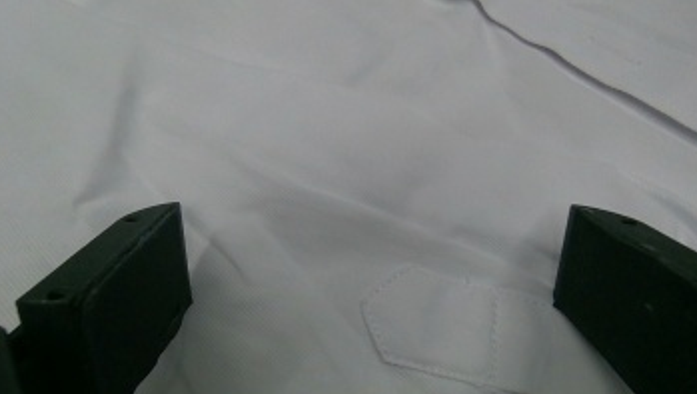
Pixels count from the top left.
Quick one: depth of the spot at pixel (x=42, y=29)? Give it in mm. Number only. 168
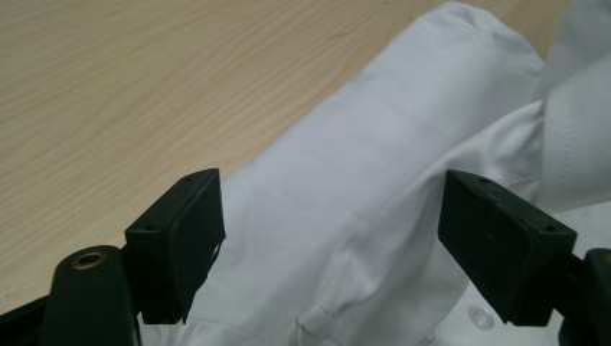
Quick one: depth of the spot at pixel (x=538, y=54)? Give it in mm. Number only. 299
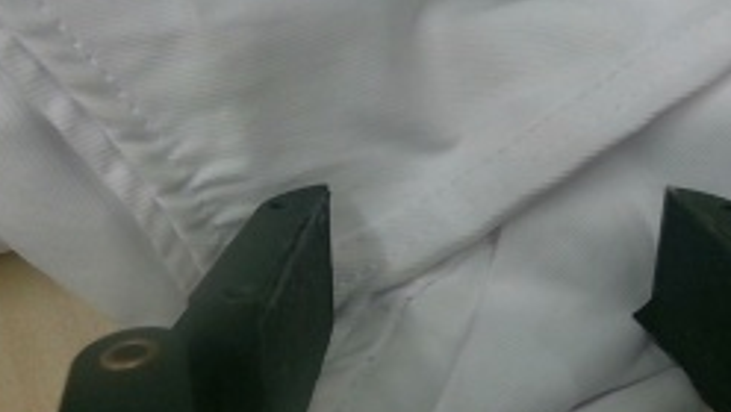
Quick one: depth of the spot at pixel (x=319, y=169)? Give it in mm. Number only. 101
